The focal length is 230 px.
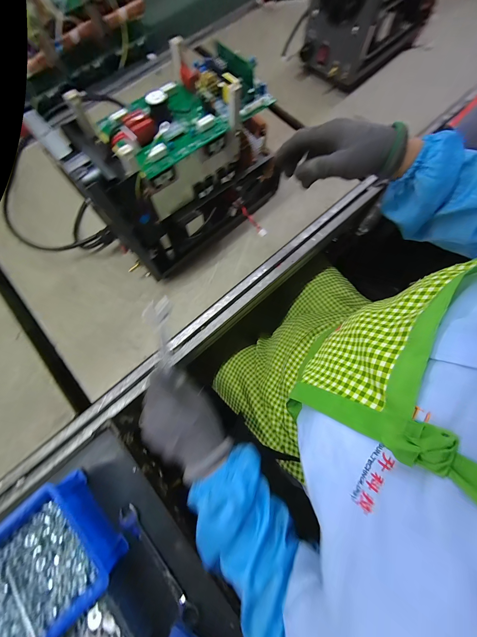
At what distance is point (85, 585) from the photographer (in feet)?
1.021

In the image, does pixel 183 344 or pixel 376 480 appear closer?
pixel 376 480

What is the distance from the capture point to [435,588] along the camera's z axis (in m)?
0.114

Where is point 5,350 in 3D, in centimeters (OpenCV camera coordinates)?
(-42.9, 5.9, 43.1)

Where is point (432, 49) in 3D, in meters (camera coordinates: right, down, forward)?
(0.514, -0.712, 0.620)

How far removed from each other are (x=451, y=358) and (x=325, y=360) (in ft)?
0.411

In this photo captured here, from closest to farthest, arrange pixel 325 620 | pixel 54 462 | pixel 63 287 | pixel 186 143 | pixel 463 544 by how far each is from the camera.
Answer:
pixel 463 544 → pixel 325 620 → pixel 186 143 → pixel 54 462 → pixel 63 287

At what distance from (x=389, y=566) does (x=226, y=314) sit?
1.193ft

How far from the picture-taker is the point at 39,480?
378 millimetres

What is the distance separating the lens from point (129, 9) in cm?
52.3

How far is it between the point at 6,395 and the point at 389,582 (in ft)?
1.880

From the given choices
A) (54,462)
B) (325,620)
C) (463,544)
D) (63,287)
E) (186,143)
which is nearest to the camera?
(463,544)

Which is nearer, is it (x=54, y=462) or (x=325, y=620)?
(x=325, y=620)

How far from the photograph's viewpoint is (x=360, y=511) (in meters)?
0.160

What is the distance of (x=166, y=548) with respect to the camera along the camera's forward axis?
34.6 cm

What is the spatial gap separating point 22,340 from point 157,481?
1.166ft

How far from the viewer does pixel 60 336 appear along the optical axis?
0.442 m

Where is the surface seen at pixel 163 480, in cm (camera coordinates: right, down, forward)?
(-12.5, 27.0, 39.1)

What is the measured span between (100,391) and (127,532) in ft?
0.709

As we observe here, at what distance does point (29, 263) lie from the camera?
0.474 m

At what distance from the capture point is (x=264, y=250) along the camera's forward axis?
47.3cm

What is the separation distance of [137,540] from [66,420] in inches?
8.61
